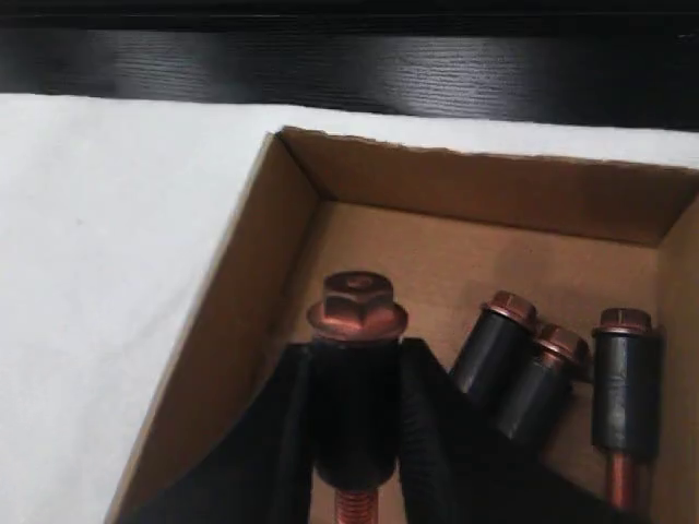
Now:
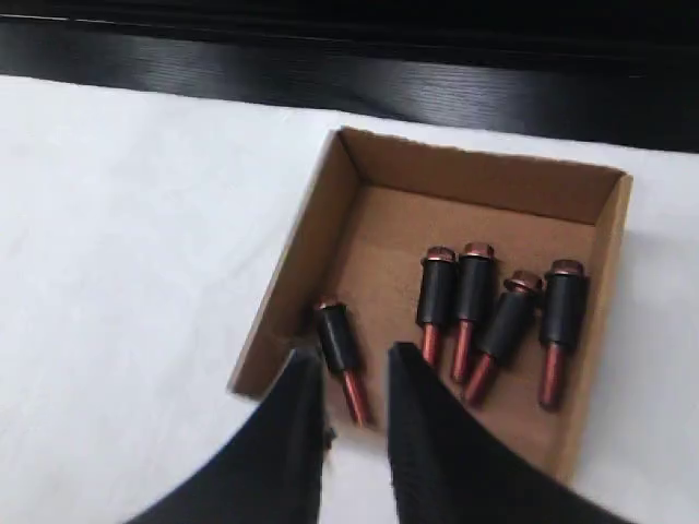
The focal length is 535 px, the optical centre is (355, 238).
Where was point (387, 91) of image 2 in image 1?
[362, 75]
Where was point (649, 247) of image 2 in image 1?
out of view
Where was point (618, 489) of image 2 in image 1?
out of view
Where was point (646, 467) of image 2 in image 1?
out of view
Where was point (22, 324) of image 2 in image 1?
out of view
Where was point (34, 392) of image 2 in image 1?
out of view
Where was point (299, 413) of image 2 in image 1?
on the gripper
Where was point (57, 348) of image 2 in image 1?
out of view
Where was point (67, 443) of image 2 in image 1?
out of view
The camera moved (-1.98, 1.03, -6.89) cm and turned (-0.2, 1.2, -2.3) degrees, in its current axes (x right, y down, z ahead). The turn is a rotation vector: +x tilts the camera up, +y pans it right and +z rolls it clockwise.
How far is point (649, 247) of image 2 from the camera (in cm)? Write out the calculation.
In image 1: out of view, so can't triangulate
Depth ≈ 27.1 cm
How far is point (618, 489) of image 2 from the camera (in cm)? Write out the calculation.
In image 1: out of view, so can't triangulate
Depth ≈ 23.0 cm
